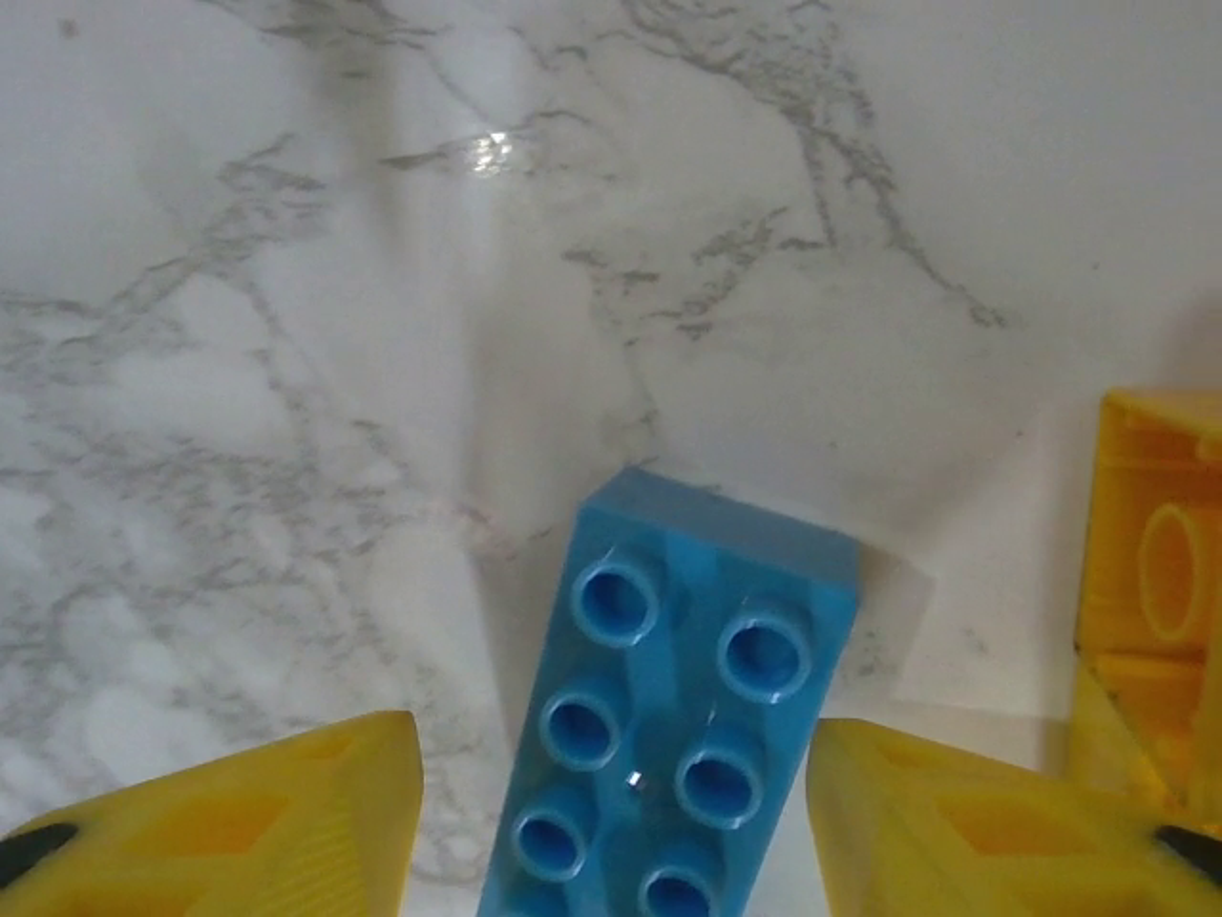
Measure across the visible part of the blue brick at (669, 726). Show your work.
Actual size: about 3.2 cm
Edge pixels: (532, 684), (797, 767)
Apparent size = sqrt((797 - 532)^2 + (767 - 684)^2) = 278 px
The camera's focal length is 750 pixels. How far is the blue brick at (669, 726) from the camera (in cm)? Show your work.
Depth = focal length * actual size / apparent size = 750 * 3.2 / 278 = 8.6 cm
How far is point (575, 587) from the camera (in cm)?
8.3
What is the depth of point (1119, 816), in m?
0.065
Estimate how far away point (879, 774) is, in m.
0.073
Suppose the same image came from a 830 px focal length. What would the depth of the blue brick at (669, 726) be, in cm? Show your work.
Depth = focal length * actual size / apparent size = 830 * 3.2 / 278 = 9.6 cm
